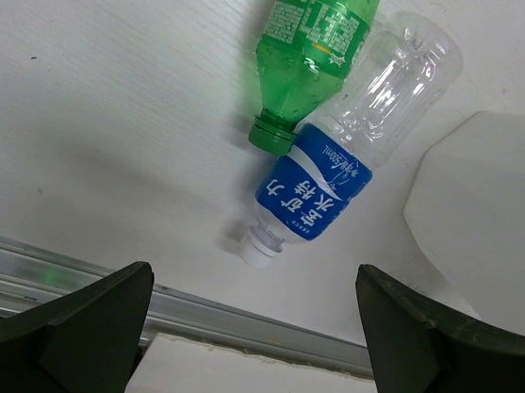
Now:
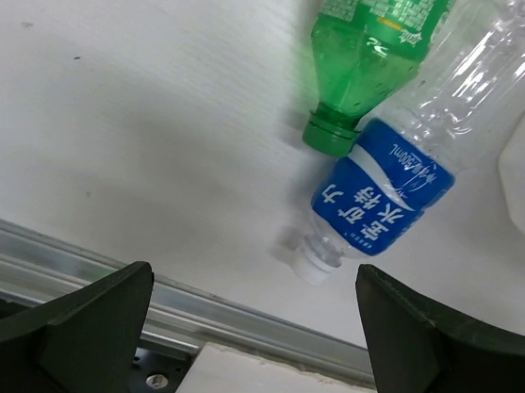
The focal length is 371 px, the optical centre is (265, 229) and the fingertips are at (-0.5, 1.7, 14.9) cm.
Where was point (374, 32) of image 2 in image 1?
[310, 54]
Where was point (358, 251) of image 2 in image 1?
[298, 236]
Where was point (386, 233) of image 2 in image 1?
[321, 219]
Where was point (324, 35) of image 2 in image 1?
[267, 52]
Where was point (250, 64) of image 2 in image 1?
[200, 72]
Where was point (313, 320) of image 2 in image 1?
[255, 305]
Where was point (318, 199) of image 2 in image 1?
[262, 192]
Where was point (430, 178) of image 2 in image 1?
[354, 173]
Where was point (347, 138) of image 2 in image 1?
[287, 139]
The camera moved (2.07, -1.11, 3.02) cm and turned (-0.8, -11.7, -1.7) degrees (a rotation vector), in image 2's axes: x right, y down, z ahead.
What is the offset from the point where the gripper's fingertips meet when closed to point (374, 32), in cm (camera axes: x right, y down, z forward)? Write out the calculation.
Same point in image 1: (310, 54)
Lens distortion: small
Corrected for the turn = (310, 54) rotated by (0.8, 11.7, 1.7) degrees = (396, 41)
Parallax in x = 396 - 374 = 22 px
Pixels from centre = 396 - 265 = 131 px
Depth = (focal length × move right - pixels from centre × move ahead) / parallax = (371 × 2.07 - 131 × 3.02) / 22 = (767.97 - 395.62) / 22 = 372.35 / 22 = 16.9 cm
Right of the camera ≈ 5.1 cm
Down from the camera ≈ -9.1 cm
From the fingertips = (right, down, depth) - fingertips = (5.1, -9.1, 16.9) - (-0.5, 1.7, 14.9) = (5.6, -10.8, 2.0) cm
If I closed now, would that point be between the fingertips? no
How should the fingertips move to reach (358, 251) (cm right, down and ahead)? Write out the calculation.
Same point in image 1: (298, 236)
Lens distortion: small
Corrected for the turn = (298, 236) rotated by (0.8, 11.7, 1.7) degrees = (377, 233)
Parallax in x = 377 - 358 = 19 px
Pixels from centre = 377 - 265 = 112 px
Depth = (focal length × move right - pixels from centre × move ahead) / parallax = (371 × 2.07 - 112 × 3.02) / 19 = (767.97 - 338.24) / 19 = 429.73 / 19 = 22.6 cm
Right of the camera = (x - centre x) × depth / focal length = (358 - 265) × 22.6 / 371 = 5.7 cm
Down from the camera = (y - centre y) × depth / focal length = (251 - 229) × 22.6 / 371 = 1.3 cm
From the fingertips = (right, down, depth) - fingertips = (5.7, 1.3, 22.6) - (-0.5, 1.7, 14.9) = (6.2, -0.4, 7.7) cm
If I closed now, would that point be between the fingertips? no
